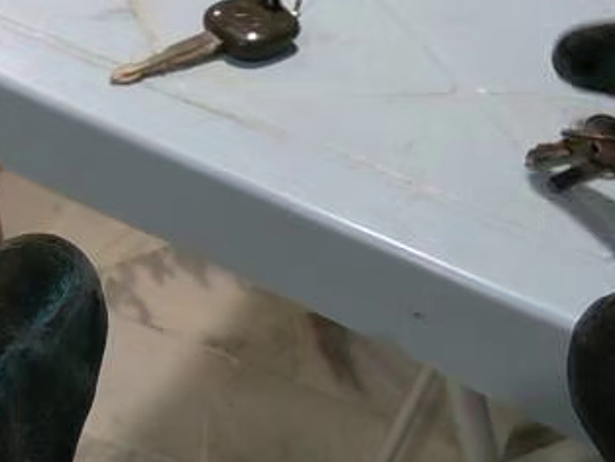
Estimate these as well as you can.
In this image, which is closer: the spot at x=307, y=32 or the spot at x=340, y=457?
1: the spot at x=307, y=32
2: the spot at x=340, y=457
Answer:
1: the spot at x=307, y=32
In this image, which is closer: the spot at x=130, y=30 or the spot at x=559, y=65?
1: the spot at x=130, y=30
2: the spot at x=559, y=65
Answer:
2: the spot at x=559, y=65
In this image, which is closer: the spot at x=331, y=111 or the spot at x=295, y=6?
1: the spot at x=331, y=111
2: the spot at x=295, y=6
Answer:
1: the spot at x=331, y=111
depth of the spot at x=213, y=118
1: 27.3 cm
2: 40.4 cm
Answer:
1: 27.3 cm
